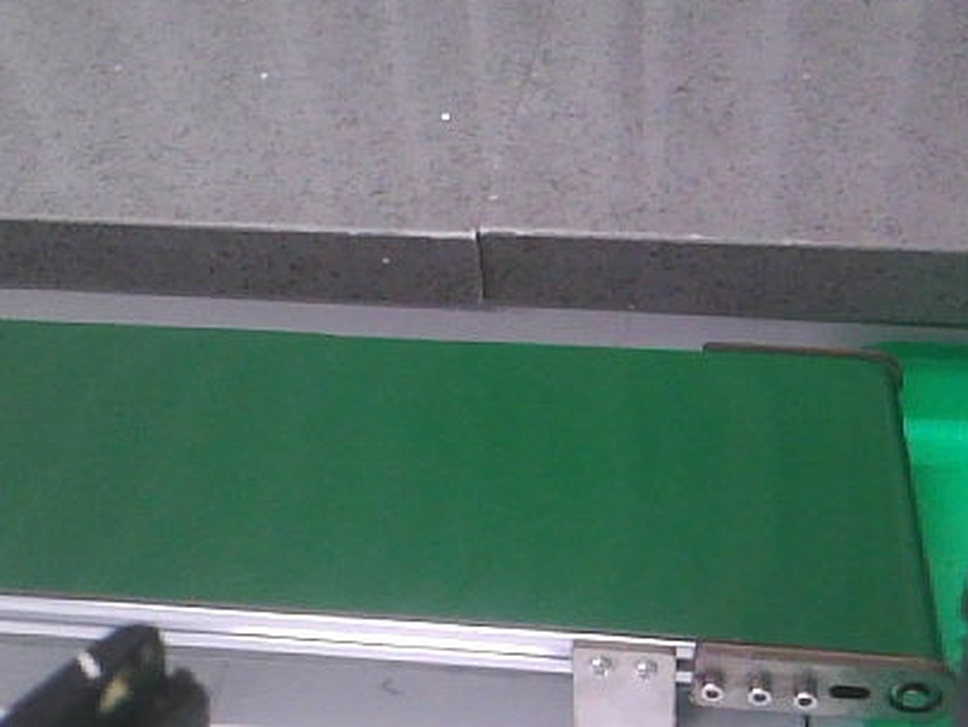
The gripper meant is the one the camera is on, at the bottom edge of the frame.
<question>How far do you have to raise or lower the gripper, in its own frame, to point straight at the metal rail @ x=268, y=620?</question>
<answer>down by 142 mm</answer>
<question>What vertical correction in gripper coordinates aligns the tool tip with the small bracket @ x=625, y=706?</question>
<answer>down by 171 mm</answer>
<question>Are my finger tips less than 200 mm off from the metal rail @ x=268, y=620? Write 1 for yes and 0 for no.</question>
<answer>0</answer>
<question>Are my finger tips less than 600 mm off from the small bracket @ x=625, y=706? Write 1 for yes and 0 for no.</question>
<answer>1</answer>
